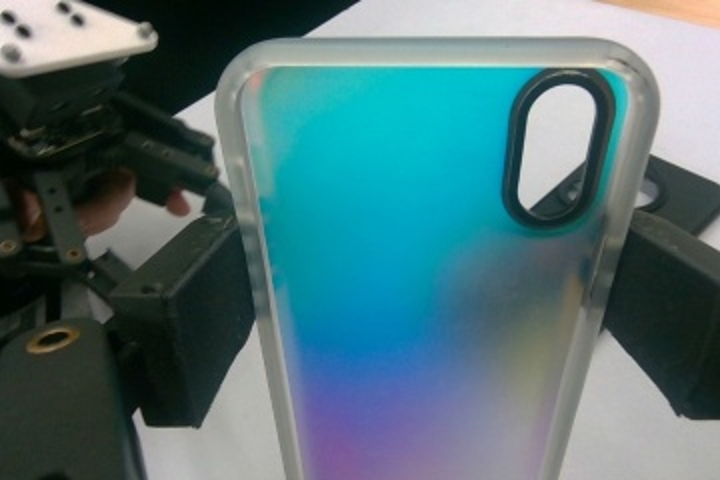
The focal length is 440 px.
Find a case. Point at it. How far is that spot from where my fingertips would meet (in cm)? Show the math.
Where the fingertips would meet: at (425, 265), depth ~ 11.2 cm
Case: at (419, 249), depth ~ 8.1 cm
Ahead = object depth - fingertip depth = 8.1 - 11.2 = -3.1 cm
Right of the fingertips ~ -0.4 cm
Down from the fingertips ~ -0.5 cm
Total distance = sqrt(ahead**2 + right**2 + down**2) = sqrt((-3.1)**2 + (-0.4)**2 + (-0.5)**2) = 3.2 cm
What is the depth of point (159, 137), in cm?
23.7
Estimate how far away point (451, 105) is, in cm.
7.1
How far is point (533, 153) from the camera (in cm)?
30.3
